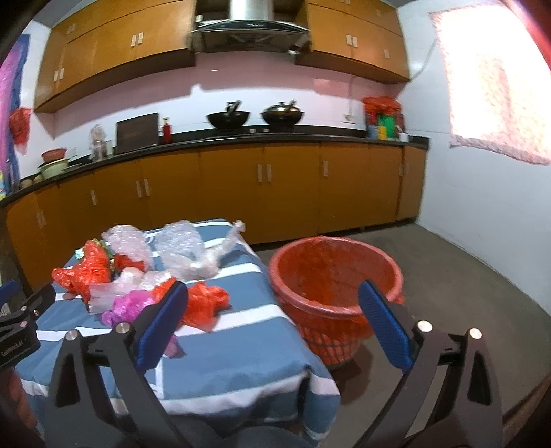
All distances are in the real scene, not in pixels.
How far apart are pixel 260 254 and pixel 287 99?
1.329m

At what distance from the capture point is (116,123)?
1.289m

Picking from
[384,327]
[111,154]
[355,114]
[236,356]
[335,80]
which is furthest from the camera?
[355,114]

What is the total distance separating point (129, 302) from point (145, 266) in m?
0.153

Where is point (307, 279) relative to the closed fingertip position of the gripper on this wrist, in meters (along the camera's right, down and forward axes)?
(0.088, 0.108, 0.423)

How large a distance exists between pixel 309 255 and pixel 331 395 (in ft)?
1.143

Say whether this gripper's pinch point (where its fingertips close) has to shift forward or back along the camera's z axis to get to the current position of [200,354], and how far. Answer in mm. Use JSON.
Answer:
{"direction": "forward", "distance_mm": 99}

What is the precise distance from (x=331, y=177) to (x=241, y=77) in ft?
3.757

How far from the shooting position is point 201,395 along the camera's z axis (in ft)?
0.569

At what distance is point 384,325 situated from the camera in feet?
0.276

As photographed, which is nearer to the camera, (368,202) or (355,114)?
(368,202)

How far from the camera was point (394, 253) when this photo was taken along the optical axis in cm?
133.1

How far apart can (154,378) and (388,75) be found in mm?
2407

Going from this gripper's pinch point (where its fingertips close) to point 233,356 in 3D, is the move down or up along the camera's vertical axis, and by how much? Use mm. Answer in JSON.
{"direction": "down", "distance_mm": 130}

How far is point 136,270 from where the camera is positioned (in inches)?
12.98

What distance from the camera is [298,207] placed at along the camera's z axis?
1401mm

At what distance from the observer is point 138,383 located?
0.042 metres

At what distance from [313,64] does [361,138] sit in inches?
35.24

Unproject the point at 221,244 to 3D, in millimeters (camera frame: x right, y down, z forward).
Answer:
(-106, 38, 421)

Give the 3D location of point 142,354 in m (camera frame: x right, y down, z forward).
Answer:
(-0.053, 0.051, 0.061)

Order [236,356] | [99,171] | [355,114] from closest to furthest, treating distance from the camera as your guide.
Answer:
[236,356] → [99,171] → [355,114]

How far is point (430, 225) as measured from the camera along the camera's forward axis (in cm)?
160.0

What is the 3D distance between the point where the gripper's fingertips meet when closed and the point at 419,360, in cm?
9.4

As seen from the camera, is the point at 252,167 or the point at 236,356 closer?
the point at 236,356

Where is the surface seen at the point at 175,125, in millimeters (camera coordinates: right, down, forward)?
(-819, -831, 1482)

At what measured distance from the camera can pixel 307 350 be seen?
0.248 meters
